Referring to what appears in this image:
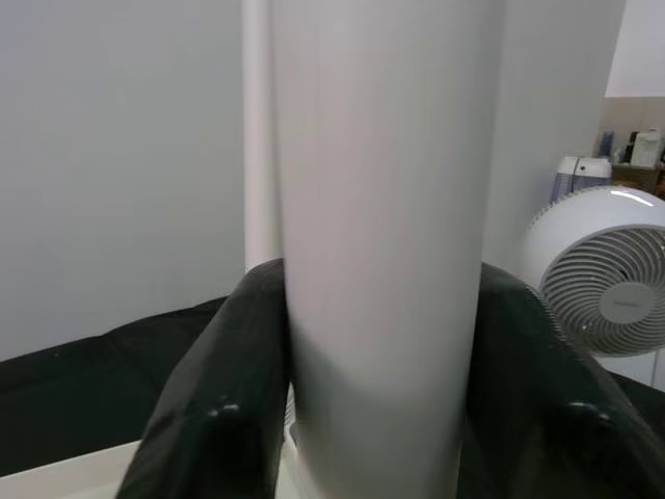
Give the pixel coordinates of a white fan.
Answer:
(603,287)

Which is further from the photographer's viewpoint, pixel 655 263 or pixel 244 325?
pixel 655 263

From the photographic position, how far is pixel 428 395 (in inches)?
2.64

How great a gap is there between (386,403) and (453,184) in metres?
0.036

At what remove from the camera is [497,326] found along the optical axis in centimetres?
6.8

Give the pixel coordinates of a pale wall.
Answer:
[115, 155]

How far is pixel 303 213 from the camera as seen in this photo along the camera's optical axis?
6.5cm

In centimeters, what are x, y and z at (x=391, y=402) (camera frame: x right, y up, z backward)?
(1.0, -2.4, -6.7)

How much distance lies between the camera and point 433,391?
6.7 centimetres

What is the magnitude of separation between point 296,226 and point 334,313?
0.58 inches

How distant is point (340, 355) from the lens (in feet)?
0.218

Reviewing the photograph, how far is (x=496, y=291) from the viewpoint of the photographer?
0.073 meters

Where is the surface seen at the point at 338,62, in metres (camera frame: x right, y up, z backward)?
(0.001, 0.026, -0.058)

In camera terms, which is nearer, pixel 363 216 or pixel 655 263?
pixel 363 216

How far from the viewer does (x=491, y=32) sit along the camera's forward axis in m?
0.059

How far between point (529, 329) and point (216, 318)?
0.049m

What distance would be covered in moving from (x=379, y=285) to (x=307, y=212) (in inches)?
0.61

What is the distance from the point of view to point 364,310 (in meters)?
0.063
